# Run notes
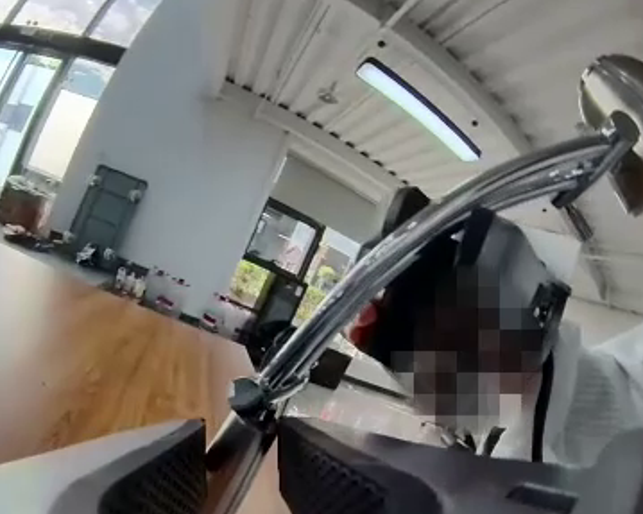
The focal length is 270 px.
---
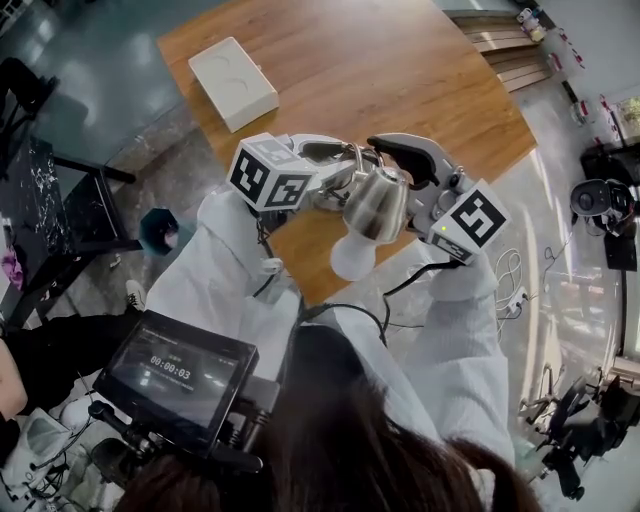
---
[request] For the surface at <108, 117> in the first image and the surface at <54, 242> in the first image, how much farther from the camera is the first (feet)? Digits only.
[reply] 1.3
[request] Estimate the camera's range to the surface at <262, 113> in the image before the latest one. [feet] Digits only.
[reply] 10.4
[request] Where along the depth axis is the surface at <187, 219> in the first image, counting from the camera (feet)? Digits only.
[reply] 9.7
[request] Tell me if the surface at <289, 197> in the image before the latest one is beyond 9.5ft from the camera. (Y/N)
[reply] Y
